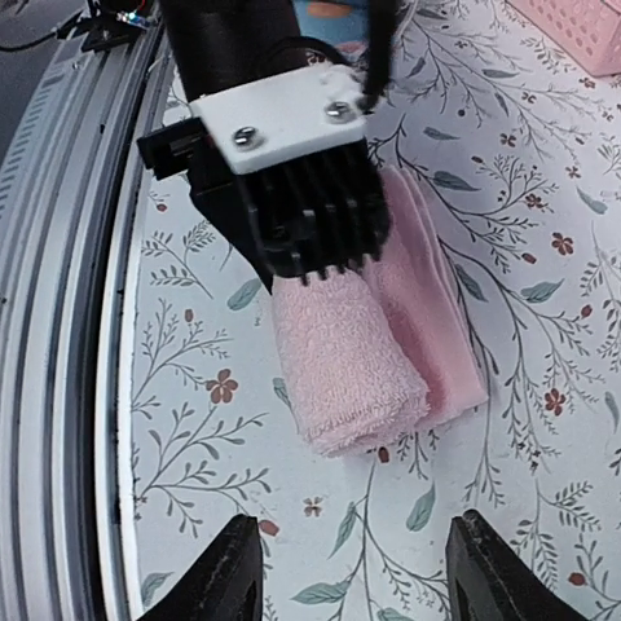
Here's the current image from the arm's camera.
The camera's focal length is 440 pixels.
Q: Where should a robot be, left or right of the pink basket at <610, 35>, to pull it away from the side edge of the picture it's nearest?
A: left
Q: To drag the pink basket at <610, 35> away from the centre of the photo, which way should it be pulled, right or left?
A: right
